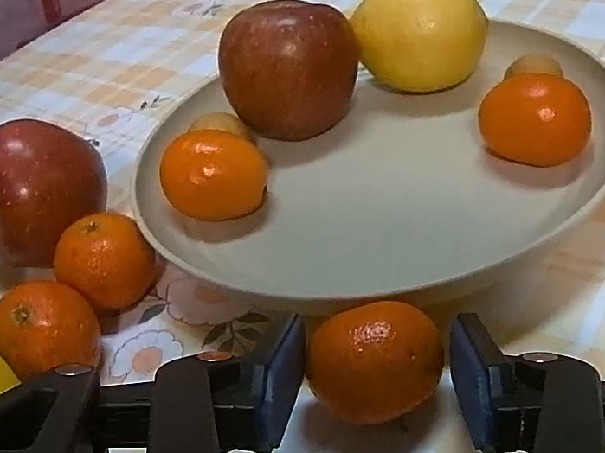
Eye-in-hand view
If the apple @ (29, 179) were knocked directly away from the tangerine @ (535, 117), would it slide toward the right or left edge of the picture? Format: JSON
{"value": "left"}
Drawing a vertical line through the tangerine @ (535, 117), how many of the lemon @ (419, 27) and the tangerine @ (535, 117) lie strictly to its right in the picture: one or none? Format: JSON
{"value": "none"}
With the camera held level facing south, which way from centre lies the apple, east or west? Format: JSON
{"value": "east"}
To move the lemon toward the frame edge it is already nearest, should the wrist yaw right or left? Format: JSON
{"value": "left"}
